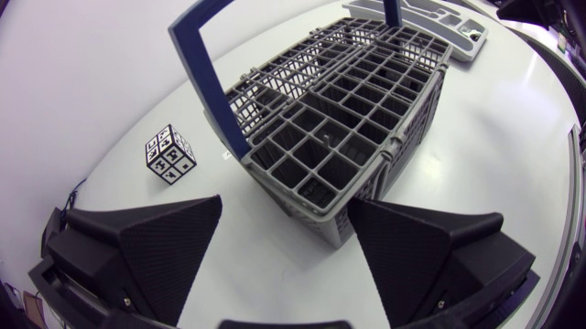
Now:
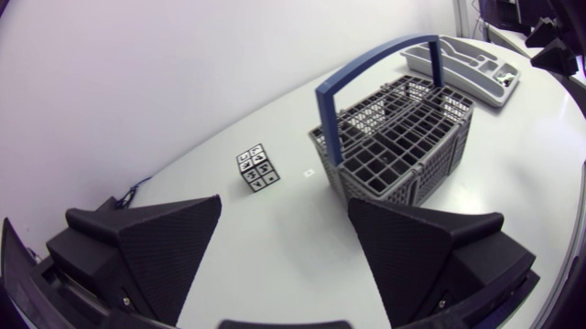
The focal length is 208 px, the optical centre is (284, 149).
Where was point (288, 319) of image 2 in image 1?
out of view
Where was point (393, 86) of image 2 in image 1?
[328, 30]
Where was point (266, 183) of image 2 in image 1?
[181, 172]
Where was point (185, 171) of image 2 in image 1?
[111, 167]
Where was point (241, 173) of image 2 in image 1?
[148, 164]
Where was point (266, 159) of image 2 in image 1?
[173, 143]
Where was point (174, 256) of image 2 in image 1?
on the gripper
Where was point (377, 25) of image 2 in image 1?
out of view
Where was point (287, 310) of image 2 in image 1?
out of view
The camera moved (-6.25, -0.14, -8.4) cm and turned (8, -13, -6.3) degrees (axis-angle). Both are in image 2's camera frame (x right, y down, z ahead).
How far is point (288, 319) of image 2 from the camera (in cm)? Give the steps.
Match in image 1: out of view, so can't triangulate
Estimated depth: about 20.7 cm
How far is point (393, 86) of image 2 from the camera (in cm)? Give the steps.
Match in image 1: (328, 30)
Lens distortion: too large to triangulate
Estimated depth: about 29.0 cm
